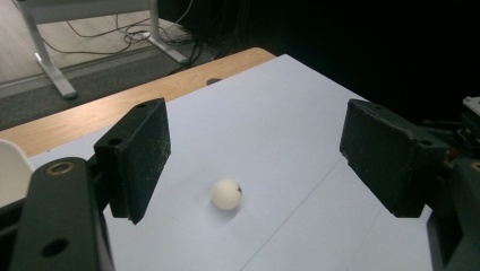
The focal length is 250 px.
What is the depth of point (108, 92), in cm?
147.4
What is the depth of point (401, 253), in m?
0.33
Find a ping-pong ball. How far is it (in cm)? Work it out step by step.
Location: (226, 190)
Edge pixels: (212, 194), (241, 194)
Apparent size = 241 - 212 = 29 px
True size ≈ 3.7 cm
Distance = focal length × true size / apparent size = 250 × 3.7 / 29 = 31.9 cm
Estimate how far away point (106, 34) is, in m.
1.98
